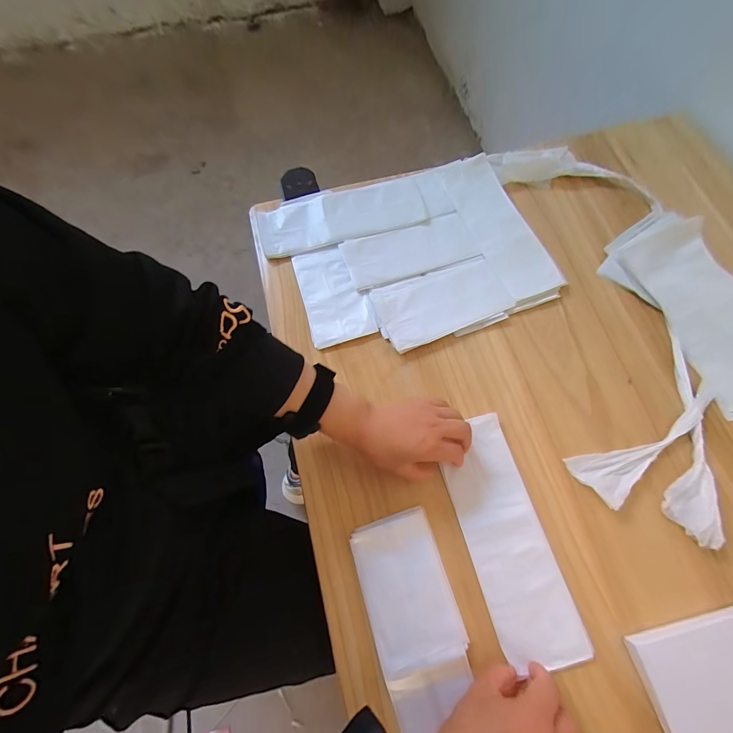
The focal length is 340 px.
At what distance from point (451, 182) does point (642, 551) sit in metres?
0.545

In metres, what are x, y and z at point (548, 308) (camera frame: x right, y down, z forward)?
(0.253, -0.081, 0.471)

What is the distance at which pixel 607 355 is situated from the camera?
45.0cm

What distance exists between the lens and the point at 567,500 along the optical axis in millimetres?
380

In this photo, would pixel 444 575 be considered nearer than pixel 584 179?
Yes

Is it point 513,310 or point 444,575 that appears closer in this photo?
point 444,575

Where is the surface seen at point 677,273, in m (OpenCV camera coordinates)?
(0.421, -0.126, 0.457)

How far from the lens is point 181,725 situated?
29.34 inches

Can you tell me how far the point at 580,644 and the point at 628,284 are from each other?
443 mm

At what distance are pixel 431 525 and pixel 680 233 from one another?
51.4 centimetres

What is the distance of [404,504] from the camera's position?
0.386 meters

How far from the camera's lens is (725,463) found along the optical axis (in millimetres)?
397

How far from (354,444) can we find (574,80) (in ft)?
5.712

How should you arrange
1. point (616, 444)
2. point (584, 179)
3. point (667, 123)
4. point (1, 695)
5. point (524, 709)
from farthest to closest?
point (667, 123)
point (584, 179)
point (616, 444)
point (524, 709)
point (1, 695)

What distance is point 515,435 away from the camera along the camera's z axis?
409 millimetres

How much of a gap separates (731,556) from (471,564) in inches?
11.03

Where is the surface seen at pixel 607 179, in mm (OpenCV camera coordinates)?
(387, -299, 542)

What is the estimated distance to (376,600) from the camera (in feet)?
1.144

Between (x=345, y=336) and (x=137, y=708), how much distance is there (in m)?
0.426

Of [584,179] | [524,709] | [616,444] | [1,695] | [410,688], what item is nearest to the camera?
[1,695]

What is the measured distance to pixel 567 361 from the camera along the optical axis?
44.9cm

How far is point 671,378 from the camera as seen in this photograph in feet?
1.412
